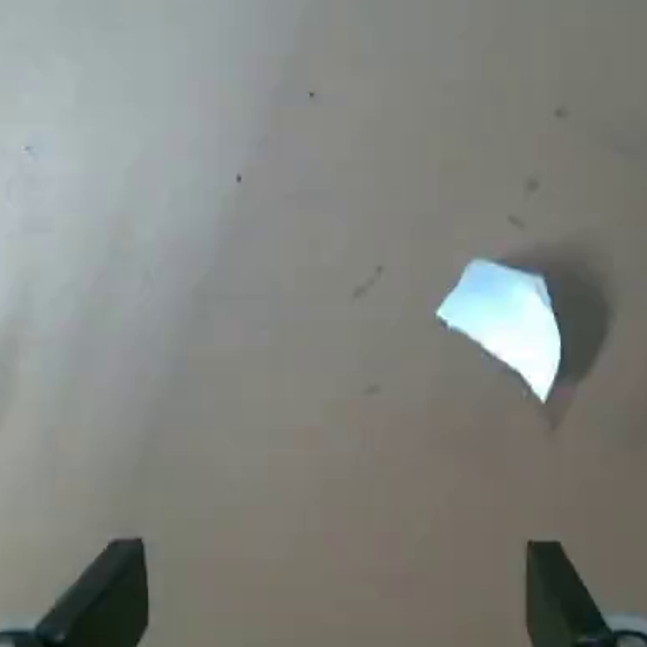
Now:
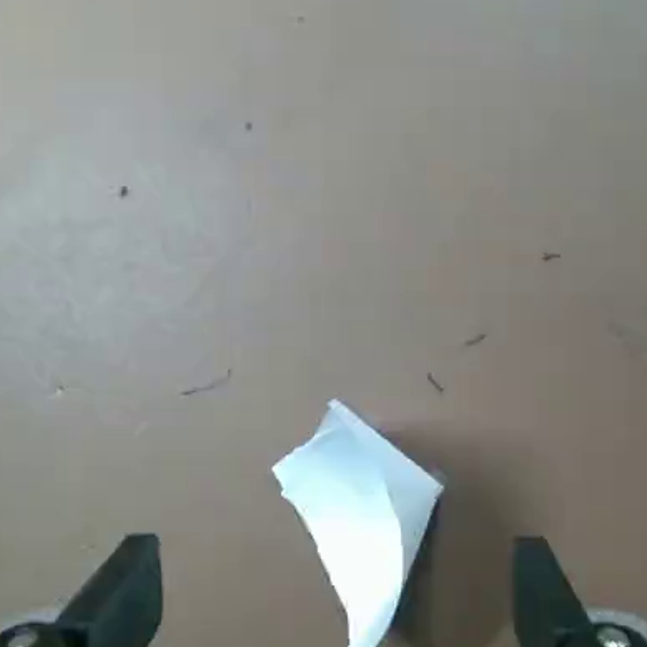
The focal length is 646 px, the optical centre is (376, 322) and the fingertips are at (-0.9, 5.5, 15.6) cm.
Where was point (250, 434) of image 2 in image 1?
[412, 300]
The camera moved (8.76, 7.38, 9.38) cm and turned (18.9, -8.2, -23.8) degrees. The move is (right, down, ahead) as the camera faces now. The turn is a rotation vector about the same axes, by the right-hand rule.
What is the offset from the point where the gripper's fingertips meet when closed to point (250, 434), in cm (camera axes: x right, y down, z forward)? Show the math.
Same point in image 1: (412, 300)
Lens distortion: small
Corrected for the turn = (412, 300) rotated by (-18.9, 8.2, 23.8) degrees = (469, 553)
Disparity in x = 469 - 250 = 219 px
Pixels from centre = 469 - 376 = 93 px
Depth = (focal length · move right - pixels from centre · move ahead) / disparity = (646 · 8.76 - 93 · 9.38) / 219 = (5658.96 - 872.34) / 219 = 4786.62 / 219 = 21.9 cm
Right of the camera = (x - centre x) · depth / focal length = (250 - 376) · 21.9 / 646 = -4.3 cm
Down from the camera = (y - centre y) · depth / focal length = (434 - 322) · 21.9 / 646 = 3.8 cm
From the fingertips = (right, down, depth) - fingertips = (-4.3, 3.8, 21.9) - (-0.9, 5.5, 15.6) = (-3.4, -1.7, 6.3) cm
Is that point where the fingertips would close? no
